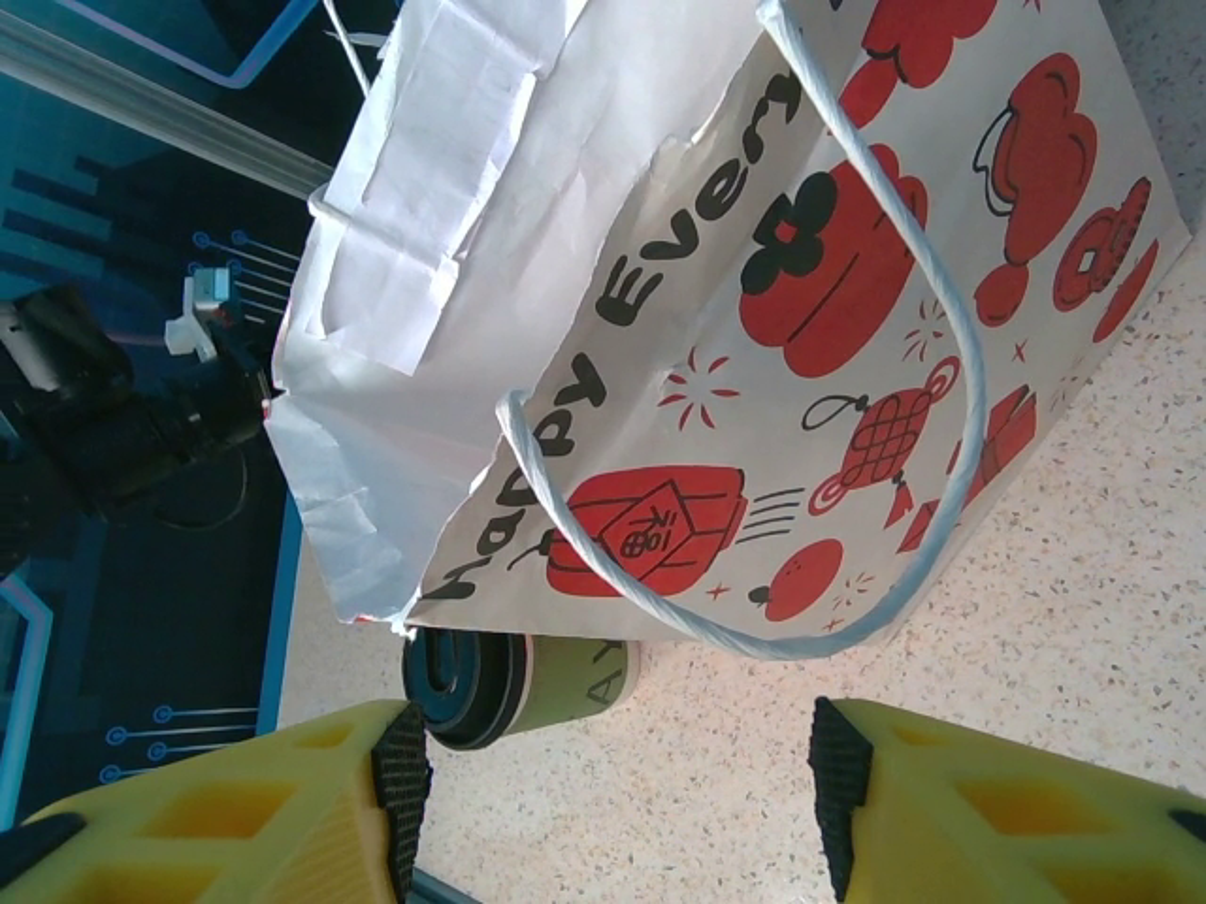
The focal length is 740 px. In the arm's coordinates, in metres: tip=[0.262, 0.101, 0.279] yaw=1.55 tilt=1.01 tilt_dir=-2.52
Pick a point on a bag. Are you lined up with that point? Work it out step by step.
Bag: pixel (756, 400)
Spot straight below the gripper: (1101, 692)
Offset right in the picture: about -0.029 m
Offset up in the picture: about 0.076 m
Picture right, in the arm's axes = (cos(yaw), sin(yaw)) = (cos(1.55), sin(1.55)) = (0.021, 1.000)
Picture up, in the arm's axes = (-sin(yaw), cos(yaw)) = (-1.000, 0.021)
Move = offset right * picture right + offset up * picture up = -0.029 * (0.021, 1.000) + 0.076 * (-1.000, 0.021) = (-0.077, -0.027) m
Target = tip + move = (0.262, 0.101) + (-0.077, -0.027) = (0.185, 0.074) m
Distance to move = sqrt((-0.077)^2 + (-0.027)^2) = 0.082 m
Lined up (within 0.02 m)? 0.082 >= 0.02, so no
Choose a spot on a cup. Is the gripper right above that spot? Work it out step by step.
Cup: pixel (479, 686)
Spot straight below the gripper: (1101, 692)
Offset right in the picture: about -0.234 m
Offset up in the picture: about 0.004 m
Picture right, in the arm's axes = (cos(yaw), sin(yaw)) = (cos(1.55), sin(1.55)) = (0.021, 1.000)
Picture up, in the arm's axes = (-sin(yaw), cos(yaw)) = (-1.000, 0.021)
Move = offset right * picture right + offset up * picture up = -0.234 * (0.021, 1.000) + 0.004 * (-1.000, 0.021) = (-0.009, -0.234) m
Target = tip + move = (0.262, 0.101) + (-0.009, -0.234) = (0.253, -0.133) m
Distance to move = sqrt((-0.009)^2 + (-0.234)^2) = 0.234 m
Lined up (within 0.02 m)? 0.234 >= 0.02, so no
